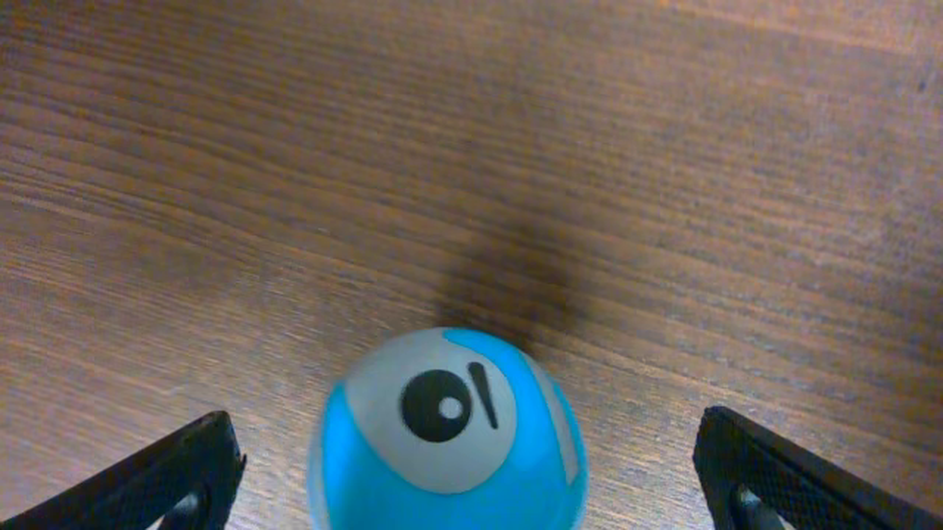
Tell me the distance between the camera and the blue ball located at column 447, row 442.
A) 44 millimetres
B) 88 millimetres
B
